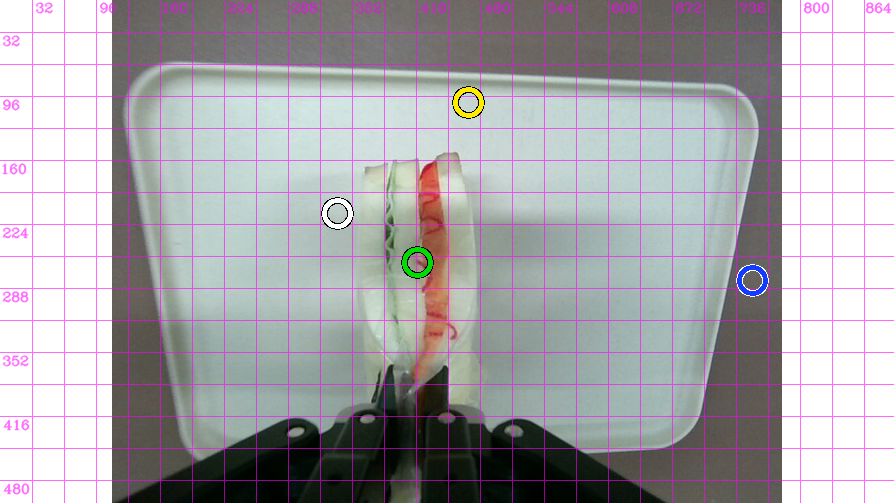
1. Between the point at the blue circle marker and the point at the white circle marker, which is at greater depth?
point at the blue circle marker
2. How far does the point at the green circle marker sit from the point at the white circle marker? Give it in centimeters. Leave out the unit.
12.2
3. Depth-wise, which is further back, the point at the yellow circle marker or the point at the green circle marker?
point at the yellow circle marker
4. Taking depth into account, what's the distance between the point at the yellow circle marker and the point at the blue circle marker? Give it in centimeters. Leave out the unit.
24.5
